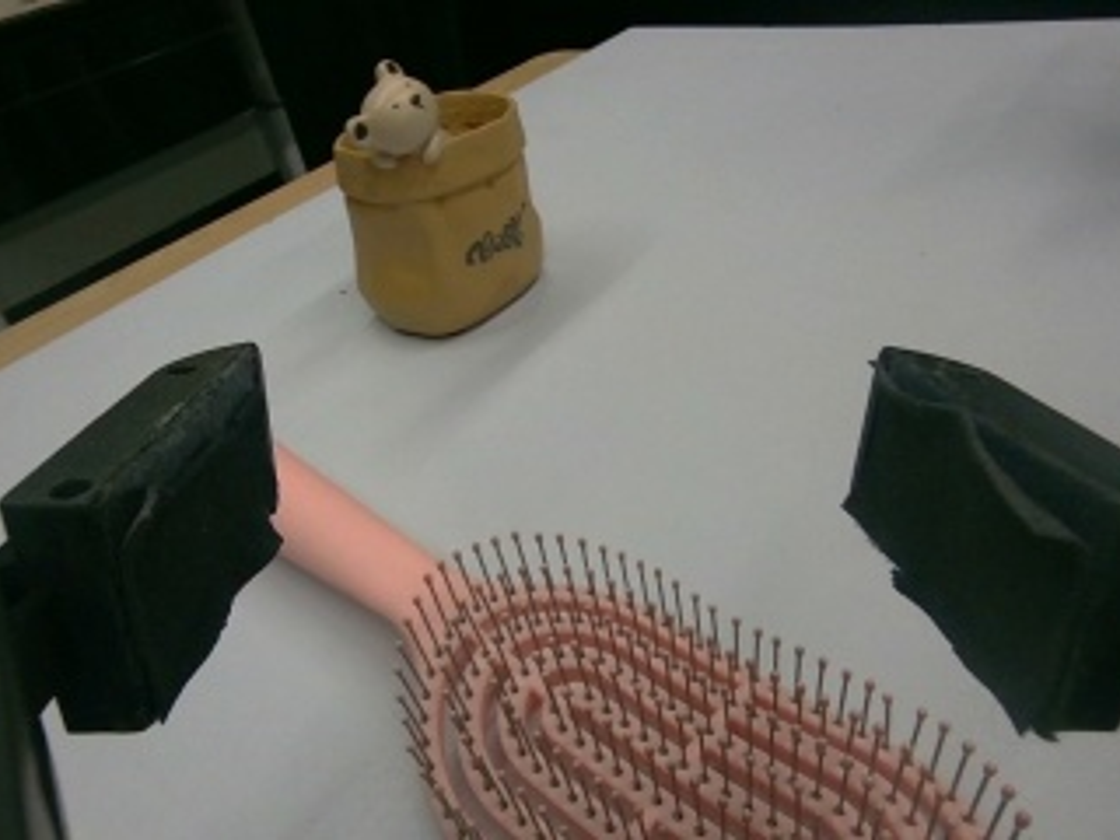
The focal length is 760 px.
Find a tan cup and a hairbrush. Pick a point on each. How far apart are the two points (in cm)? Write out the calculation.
Tan cup: pixel (446, 218), depth ≈ 29.2 cm
Hairbrush: pixel (614, 719), depth ≈ 16.3 cm
Offset in the image plane ≈ 14.9 cm
Depth offset = 29.2 - 16.3 = 12.9 cm
Straight-line distance = sqrt(offset in the image plane^2 + depth offset^2) = sqrt(14.9^2 + 12.9^2) = 19.7 cm
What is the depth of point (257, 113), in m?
1.726
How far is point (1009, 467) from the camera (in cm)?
7.3
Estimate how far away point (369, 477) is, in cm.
26.0
